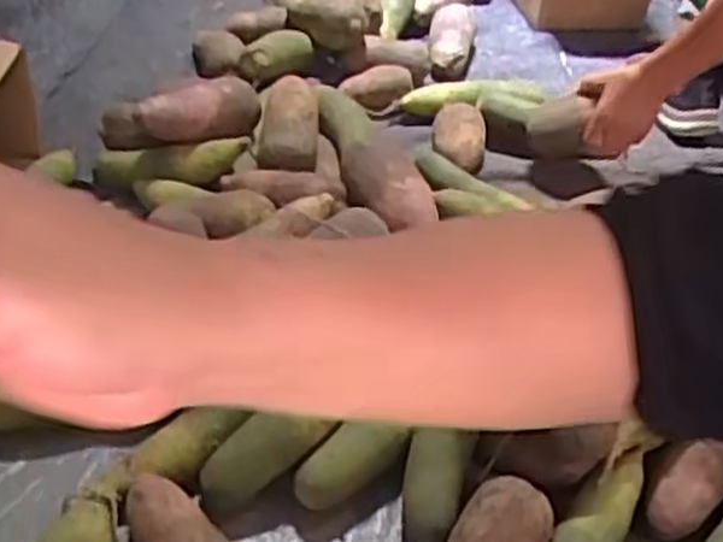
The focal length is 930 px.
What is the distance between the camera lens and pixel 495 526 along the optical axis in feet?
2.546

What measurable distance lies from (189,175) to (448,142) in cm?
37.6

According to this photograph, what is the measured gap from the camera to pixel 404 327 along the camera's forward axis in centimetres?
28.9

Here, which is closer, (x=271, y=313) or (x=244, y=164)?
(x=271, y=313)

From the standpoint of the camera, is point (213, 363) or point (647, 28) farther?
point (647, 28)

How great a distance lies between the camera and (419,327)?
292 millimetres

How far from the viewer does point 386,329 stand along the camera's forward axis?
0.286 meters

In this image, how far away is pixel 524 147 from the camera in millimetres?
1301

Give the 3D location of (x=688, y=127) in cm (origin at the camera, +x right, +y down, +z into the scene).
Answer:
(51.4, -22.6, 147.5)

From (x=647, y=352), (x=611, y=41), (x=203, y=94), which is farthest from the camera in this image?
(x=611, y=41)

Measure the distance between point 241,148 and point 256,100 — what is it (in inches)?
3.64

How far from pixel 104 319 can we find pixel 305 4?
1.370 meters

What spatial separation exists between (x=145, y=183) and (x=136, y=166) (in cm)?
2.8

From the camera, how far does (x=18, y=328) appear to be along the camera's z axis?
0.720ft

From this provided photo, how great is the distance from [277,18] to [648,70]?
2.065ft

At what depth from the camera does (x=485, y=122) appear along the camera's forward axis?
129.6 cm

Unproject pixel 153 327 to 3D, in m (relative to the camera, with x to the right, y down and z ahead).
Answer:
(-0.053, 0.014, 0.235)

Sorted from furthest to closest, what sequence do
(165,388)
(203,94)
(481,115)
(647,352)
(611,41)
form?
(611,41) → (481,115) → (203,94) → (647,352) → (165,388)

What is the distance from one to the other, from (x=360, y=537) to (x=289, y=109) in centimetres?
55.0

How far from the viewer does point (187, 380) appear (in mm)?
256

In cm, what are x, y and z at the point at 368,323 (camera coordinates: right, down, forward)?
(0.2, 1.6, 28.3)

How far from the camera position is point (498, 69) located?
158.4cm

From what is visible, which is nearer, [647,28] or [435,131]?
[435,131]
